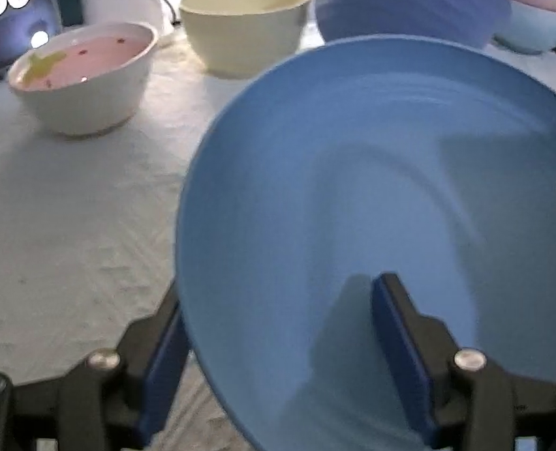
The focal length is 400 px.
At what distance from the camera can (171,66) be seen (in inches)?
13.53

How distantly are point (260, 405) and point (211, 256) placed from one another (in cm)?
4.6

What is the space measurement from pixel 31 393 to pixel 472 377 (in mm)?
95

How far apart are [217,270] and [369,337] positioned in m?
0.053

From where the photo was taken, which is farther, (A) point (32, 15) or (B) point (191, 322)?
(A) point (32, 15)

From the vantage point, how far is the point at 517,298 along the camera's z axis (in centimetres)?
13.6

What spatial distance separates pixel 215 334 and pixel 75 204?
0.543 feet

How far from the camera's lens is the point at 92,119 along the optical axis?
0.811 feet

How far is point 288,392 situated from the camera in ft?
0.344

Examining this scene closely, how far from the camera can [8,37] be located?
1.067ft

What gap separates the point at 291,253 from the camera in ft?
0.442

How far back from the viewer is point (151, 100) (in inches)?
11.85

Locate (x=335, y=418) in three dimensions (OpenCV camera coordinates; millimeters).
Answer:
(16, 55, 104)

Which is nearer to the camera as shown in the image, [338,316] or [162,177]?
[338,316]

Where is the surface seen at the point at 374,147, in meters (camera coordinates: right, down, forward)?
(0.040, -0.032, 0.162)

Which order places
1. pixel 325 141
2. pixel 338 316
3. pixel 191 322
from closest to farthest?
pixel 191 322, pixel 338 316, pixel 325 141

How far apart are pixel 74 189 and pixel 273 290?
0.171 metres

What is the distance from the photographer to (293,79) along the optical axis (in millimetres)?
152

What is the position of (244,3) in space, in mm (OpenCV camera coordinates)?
(-33, -214, 345)

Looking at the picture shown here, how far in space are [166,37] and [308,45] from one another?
15.3 centimetres

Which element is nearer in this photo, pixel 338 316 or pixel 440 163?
pixel 338 316

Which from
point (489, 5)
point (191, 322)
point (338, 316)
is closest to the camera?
point (191, 322)

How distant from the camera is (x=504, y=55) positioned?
36.4 cm
